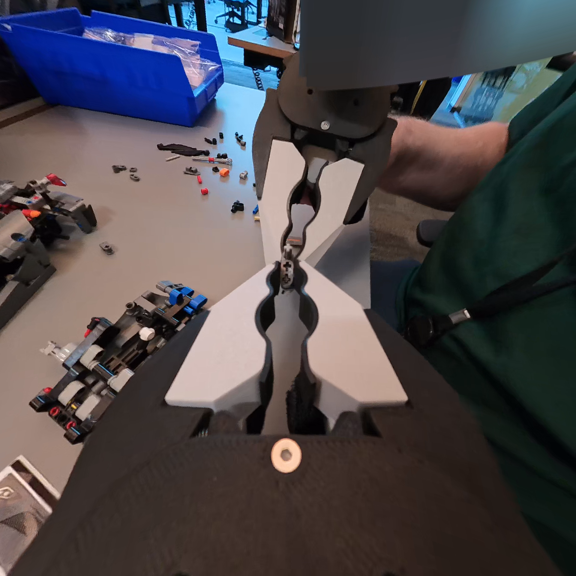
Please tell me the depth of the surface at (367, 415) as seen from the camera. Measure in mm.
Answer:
61 millimetres.
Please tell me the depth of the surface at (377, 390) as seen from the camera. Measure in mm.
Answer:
66 millimetres.
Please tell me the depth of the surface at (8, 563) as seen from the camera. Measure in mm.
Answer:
127 millimetres.
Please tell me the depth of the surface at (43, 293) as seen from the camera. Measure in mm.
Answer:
221 millimetres.
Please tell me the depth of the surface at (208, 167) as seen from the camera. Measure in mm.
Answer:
385 millimetres.
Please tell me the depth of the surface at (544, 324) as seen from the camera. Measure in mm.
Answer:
161 millimetres.
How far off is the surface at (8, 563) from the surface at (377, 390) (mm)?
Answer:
217 millimetres.
